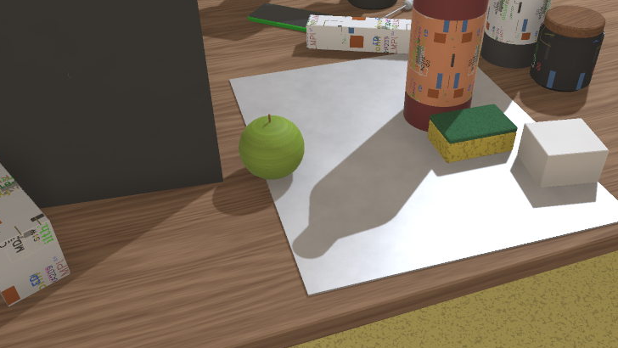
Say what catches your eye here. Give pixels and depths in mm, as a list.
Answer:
- sponge (471,132): 727 mm
- box (562,153): 672 mm

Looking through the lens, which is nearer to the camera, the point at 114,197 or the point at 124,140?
the point at 124,140

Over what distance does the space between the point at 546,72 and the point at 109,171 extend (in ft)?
1.99

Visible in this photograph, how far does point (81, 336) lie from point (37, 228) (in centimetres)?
10.7

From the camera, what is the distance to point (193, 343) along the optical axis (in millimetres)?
543

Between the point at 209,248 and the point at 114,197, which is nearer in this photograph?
the point at 209,248

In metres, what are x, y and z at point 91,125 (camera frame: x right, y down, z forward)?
(-0.229, -0.051, 0.643)

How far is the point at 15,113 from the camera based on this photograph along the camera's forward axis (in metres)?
0.62

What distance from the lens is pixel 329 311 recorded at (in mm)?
568

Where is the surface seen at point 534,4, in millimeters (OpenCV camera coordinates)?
(321, -241, 864)

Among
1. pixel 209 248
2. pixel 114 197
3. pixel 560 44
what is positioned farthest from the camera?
pixel 560 44

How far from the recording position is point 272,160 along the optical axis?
678 mm

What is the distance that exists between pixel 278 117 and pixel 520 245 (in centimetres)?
30.1

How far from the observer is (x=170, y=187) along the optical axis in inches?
28.07

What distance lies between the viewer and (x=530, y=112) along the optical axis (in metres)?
0.83

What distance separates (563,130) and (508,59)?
0.25m

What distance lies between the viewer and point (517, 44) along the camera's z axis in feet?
2.96

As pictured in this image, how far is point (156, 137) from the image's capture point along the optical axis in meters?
0.67
